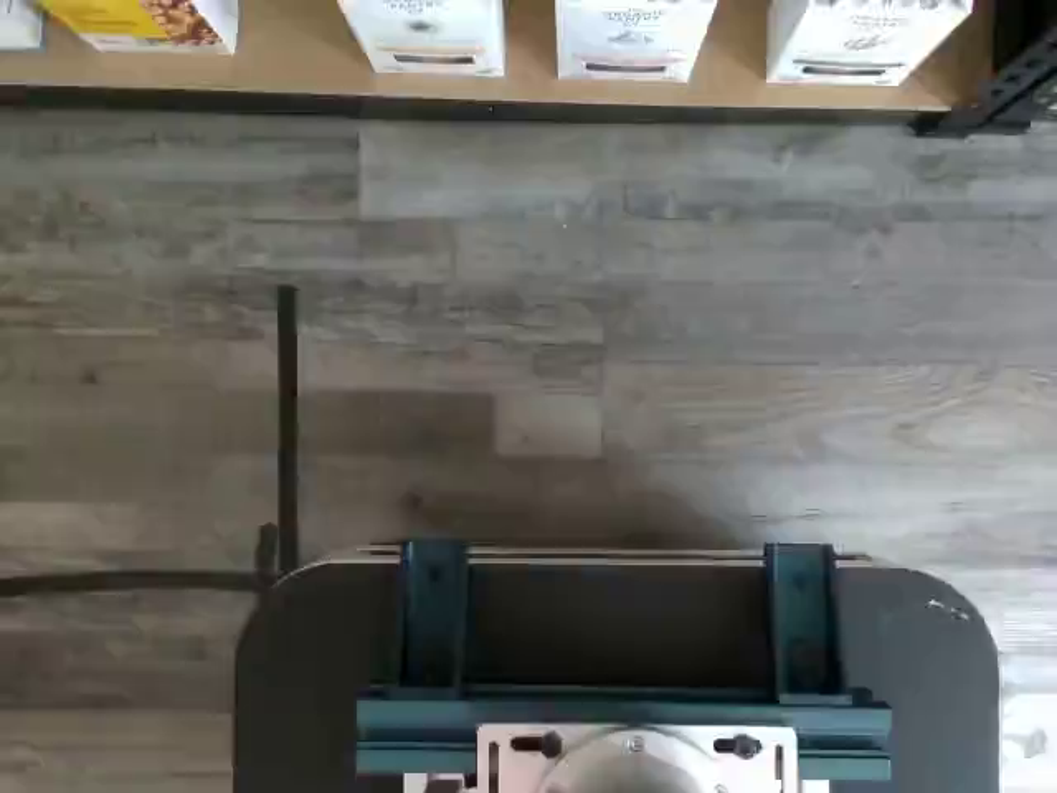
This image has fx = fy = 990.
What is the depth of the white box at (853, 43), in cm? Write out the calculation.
Actual span ~ 15.1 cm
Edges: (767, 43), (942, 43)
Apparent span = 942 - 767 = 175 px
Distance = focal length * actual span / apparent span = 990 * 15.1 / 175 = 85.4 cm
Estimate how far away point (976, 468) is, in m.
1.000
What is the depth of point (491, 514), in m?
1.005
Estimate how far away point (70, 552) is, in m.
1.016
